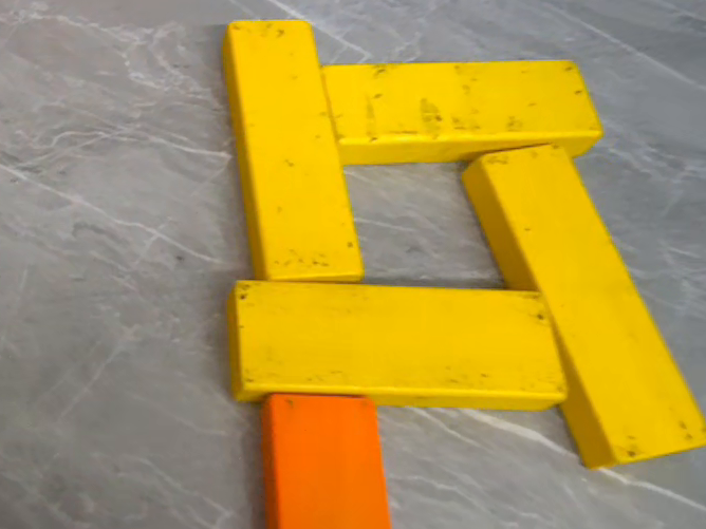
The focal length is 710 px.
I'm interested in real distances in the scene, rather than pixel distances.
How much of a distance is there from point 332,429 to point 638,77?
0.607 feet

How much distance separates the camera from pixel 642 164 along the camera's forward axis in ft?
0.946

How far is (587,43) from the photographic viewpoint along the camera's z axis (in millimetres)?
305

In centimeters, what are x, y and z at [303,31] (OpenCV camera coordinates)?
(-1.8, -7.5, 24.7)

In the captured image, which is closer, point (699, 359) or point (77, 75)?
point (77, 75)

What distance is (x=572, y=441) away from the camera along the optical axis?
0.776 feet

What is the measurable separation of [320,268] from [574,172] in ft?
0.303

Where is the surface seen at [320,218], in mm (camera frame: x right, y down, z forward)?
(-11, -13, 221)

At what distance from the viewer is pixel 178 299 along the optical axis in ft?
0.693

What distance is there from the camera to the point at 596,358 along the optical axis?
0.235 metres

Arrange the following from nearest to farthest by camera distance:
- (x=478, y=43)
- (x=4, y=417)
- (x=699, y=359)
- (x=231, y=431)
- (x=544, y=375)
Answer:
(x=4, y=417)
(x=231, y=431)
(x=544, y=375)
(x=699, y=359)
(x=478, y=43)

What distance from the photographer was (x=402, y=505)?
212mm

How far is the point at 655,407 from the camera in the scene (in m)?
0.234

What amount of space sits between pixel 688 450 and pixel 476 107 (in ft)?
0.366

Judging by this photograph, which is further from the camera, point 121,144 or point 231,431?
point 121,144

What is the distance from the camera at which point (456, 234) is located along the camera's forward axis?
252 millimetres

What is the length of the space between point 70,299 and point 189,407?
0.151 feet

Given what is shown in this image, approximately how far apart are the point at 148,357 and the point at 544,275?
0.120 m

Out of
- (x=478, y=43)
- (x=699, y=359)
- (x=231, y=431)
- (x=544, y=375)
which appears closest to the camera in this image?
(x=231, y=431)

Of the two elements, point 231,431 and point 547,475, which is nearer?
point 231,431

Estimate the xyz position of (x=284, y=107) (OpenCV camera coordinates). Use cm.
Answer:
(-2.3, -4.8, 23.2)

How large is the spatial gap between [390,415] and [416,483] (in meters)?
0.018

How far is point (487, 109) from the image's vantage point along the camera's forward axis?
0.845 feet
